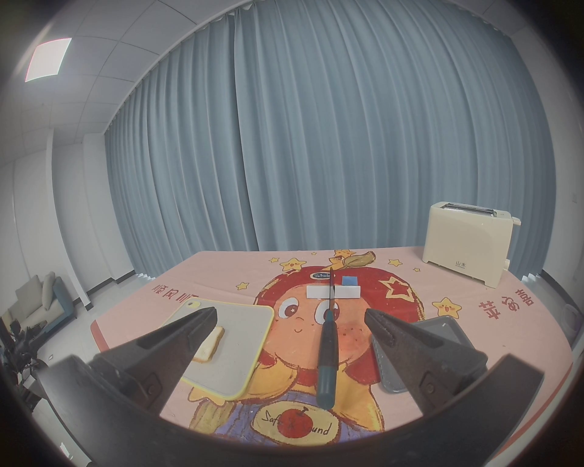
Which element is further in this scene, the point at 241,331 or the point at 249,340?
the point at 241,331

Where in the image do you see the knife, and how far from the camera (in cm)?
(328, 352), 15.4 cm

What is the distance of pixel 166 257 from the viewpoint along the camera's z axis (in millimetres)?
1673

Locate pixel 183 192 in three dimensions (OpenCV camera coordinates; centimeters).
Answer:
(-102.3, -38.7, 129.0)

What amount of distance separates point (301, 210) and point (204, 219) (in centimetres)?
88.8

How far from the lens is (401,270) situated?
35.9 centimetres

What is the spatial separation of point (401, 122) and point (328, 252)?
88.5 cm

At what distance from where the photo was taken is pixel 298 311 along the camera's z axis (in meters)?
0.30

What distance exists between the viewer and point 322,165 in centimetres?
91.0

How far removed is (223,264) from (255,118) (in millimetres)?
978

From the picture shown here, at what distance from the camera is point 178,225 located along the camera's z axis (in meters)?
1.43

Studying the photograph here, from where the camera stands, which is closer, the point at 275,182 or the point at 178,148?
the point at 275,182

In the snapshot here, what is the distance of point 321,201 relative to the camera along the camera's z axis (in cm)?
98.2

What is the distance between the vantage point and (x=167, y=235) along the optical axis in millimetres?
1529

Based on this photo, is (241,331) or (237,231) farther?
(237,231)

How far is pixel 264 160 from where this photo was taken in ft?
3.31

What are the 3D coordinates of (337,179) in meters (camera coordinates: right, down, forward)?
(0.280, -0.327, 0.907)

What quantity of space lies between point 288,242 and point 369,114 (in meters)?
0.98
